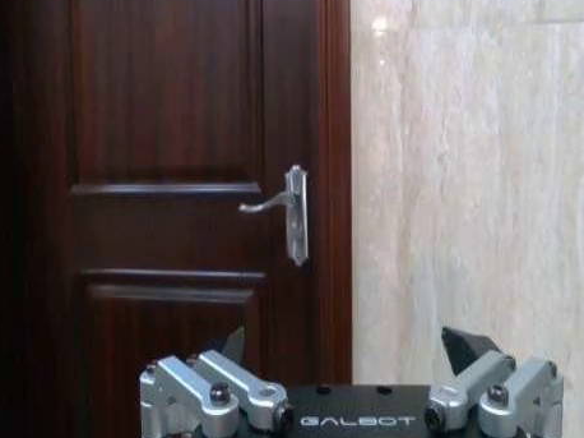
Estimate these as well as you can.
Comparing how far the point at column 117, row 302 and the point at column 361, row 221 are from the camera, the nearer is the point at column 361, row 221.
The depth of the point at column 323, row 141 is 27.0 inches.
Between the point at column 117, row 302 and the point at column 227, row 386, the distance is 34.1 inches.
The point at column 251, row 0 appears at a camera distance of 32.0 inches.
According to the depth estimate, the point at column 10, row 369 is 37.2 inches from the camera.
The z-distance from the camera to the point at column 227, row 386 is 5.5 inches.
